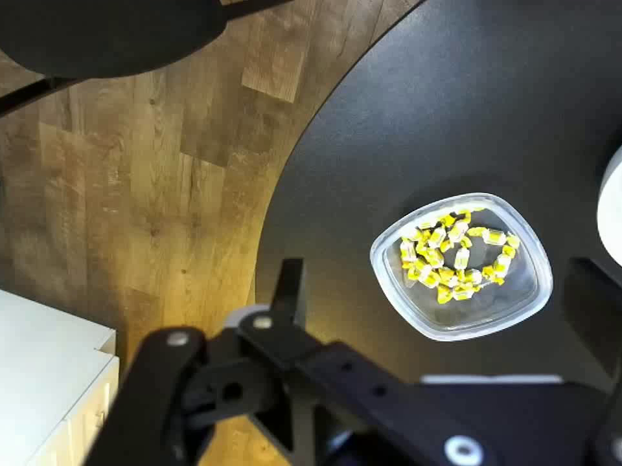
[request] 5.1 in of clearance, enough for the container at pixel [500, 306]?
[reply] No.
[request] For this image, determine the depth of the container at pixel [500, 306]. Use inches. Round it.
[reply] I'd say 22 in.
